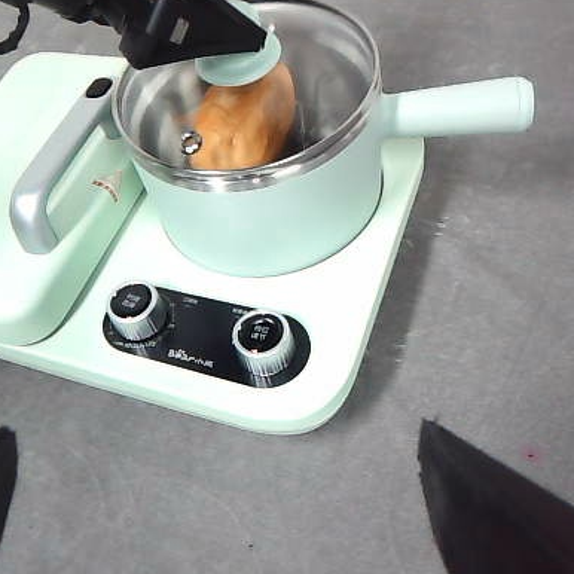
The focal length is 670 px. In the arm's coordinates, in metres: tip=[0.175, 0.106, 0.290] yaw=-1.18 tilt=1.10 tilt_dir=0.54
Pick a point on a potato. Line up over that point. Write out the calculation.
Potato: pixel (243, 124)
Going straight down, the gripper lands: below the image
Offset right in the image: about -0.020 m
Offset up in the image: about 0.268 m
Image right, in the arm's axes = (cos(yaw), sin(yaw)) = (cos(-1.18), sin(-1.18)) = (0.381, -0.925)
Image up, in the arm's axes = (-sin(yaw), cos(yaw)) = (0.925, 0.381)
Move = offset right * image right + offset up * image up = -0.020 * (0.381, -0.925) + 0.268 * (0.925, 0.381) = (0.240, 0.121) m
New position = tip + move = (0.175, 0.106) + (0.240, 0.121) = (0.415, 0.227) m
Distance to move = sqrt(0.240^2 + 0.121^2) = 0.269 m
Lined up before moving (within 0.02 m)? 0.269 >= 0.02, so no
